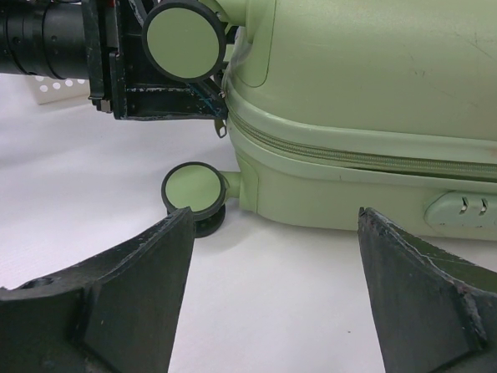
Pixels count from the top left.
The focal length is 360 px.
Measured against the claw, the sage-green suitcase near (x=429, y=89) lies right.
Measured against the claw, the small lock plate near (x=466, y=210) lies right.
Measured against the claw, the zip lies right.
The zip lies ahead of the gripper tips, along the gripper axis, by 8.8 centimetres.
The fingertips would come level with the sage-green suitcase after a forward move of 10.5 centimetres.
